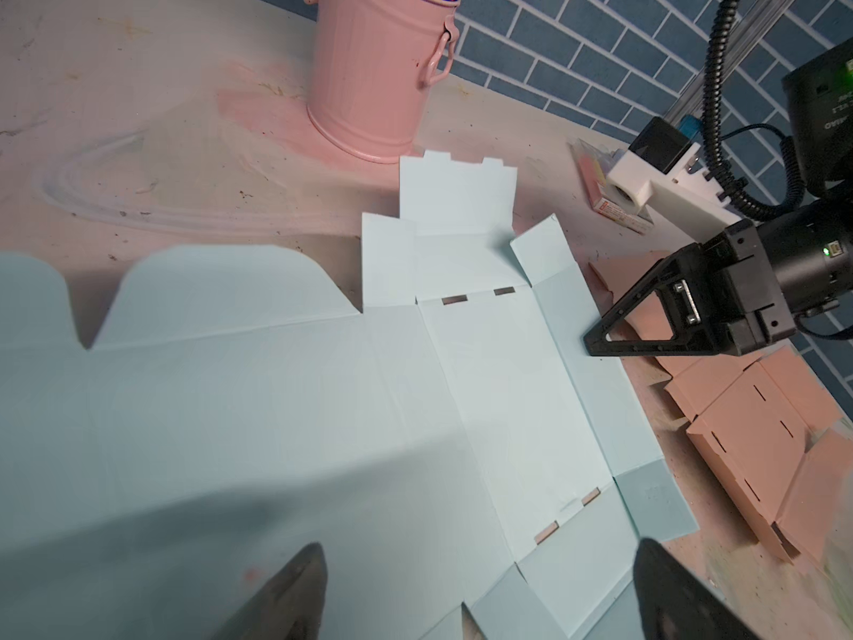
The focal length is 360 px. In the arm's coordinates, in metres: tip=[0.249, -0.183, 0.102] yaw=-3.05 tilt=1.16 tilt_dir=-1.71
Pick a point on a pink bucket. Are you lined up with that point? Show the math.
Pink bucket: pixel (382, 41)
Going straight down, the gripper lands at: (376, 591)
Error right in the picture ≈ -0.066 m
Error up in the picture ≈ 0.293 m
Picture right, in the arm's axes = (cos(yaw), sin(yaw)) = (cos(-3.05), sin(-3.05)) = (-0.996, -0.091)
Picture up, in the arm's axes = (-sin(yaw), cos(yaw)) = (0.091, -0.996)
Move = error right × picture right + error up × picture up = -0.066 × (-0.996, -0.091) + 0.293 × (0.091, -0.996) = (0.092, -0.286) m
New position = tip + move = (0.249, -0.183) + (0.092, -0.286) = (0.341, -0.469) m
Distance to move = √(0.092² + (-0.286)²) = 0.300 m
Lined up (within 0.02 m)? 0.300 ≥ 0.02, so no
